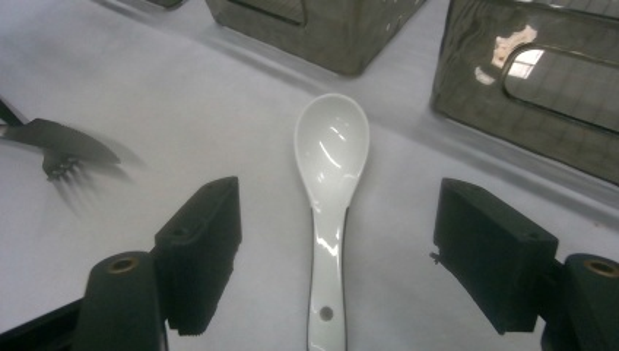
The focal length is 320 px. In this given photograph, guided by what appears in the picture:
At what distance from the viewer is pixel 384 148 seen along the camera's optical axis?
0.616 ft

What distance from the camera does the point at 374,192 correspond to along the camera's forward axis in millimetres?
175

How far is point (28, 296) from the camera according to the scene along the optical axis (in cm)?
17.5

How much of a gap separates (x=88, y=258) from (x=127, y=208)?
34mm

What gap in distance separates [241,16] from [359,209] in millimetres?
175

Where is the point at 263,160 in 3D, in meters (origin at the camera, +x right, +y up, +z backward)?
(-0.028, 0.010, -0.197)

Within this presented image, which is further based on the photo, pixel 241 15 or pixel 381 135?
pixel 241 15

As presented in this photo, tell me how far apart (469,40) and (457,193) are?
9.1cm

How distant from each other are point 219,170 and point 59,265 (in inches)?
4.17

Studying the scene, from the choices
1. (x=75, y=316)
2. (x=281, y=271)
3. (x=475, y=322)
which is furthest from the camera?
(x=281, y=271)

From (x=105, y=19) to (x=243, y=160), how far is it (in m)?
0.241

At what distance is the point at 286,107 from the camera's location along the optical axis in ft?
0.707

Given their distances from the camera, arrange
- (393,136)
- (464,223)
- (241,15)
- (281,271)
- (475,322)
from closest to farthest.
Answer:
(464,223) < (475,322) < (281,271) < (393,136) < (241,15)

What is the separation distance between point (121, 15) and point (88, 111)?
0.126m

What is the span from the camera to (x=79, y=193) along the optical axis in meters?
0.206

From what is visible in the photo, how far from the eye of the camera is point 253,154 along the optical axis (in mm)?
200

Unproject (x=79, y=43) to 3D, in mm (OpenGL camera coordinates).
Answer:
(-216, 125, -297)

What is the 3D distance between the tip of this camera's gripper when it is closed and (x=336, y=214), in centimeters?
5.1

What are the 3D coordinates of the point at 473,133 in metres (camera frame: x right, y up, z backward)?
(0.096, 0.024, -0.183)

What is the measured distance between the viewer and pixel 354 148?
179 millimetres

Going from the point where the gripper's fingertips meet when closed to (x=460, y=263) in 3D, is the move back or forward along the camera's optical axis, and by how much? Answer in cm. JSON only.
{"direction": "back", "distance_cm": 2.5}

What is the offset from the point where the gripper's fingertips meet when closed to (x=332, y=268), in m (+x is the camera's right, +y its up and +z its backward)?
(0.002, -0.036, -0.034)

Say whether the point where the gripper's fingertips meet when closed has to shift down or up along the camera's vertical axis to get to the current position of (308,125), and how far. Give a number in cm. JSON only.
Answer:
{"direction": "up", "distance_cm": 3.5}

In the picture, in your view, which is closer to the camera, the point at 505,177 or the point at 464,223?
the point at 464,223

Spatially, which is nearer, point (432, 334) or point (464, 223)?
point (464, 223)

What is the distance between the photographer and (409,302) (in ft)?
0.475

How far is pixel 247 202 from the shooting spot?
0.184 meters
